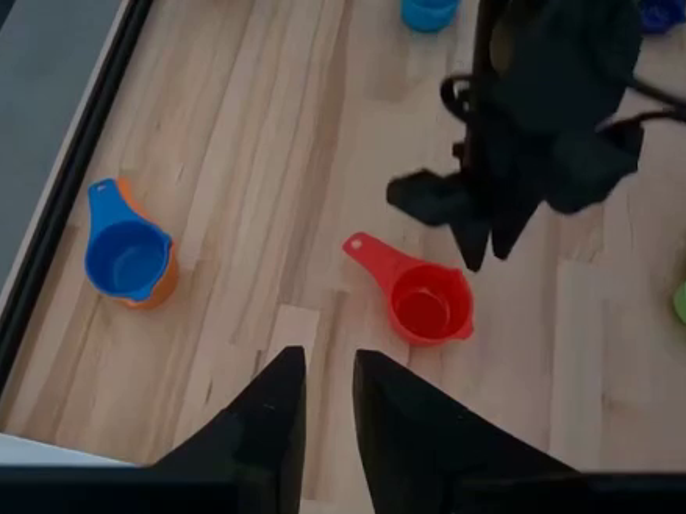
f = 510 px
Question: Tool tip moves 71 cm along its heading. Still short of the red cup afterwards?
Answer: No

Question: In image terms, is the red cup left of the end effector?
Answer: No

